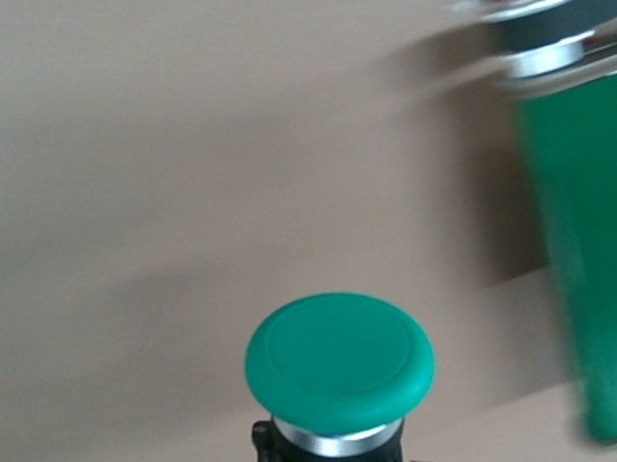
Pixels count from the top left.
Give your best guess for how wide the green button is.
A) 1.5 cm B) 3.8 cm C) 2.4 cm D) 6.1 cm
B

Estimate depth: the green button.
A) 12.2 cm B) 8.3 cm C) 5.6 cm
A

